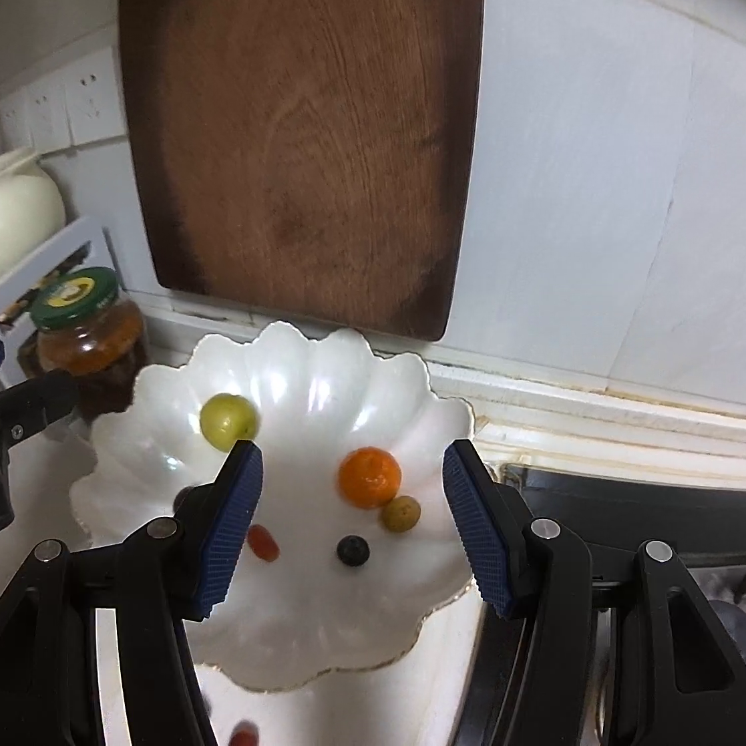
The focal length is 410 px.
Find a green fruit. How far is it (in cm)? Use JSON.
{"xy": [230, 419], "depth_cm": 30.0}
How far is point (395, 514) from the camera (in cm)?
25.9
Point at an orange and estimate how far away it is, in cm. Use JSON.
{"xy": [370, 476], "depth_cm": 27.1}
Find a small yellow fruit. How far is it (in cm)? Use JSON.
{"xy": [400, 515], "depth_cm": 25.7}
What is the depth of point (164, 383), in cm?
31.4
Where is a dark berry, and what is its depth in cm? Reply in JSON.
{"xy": [352, 548], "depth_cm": 24.6}
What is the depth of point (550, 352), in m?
0.31
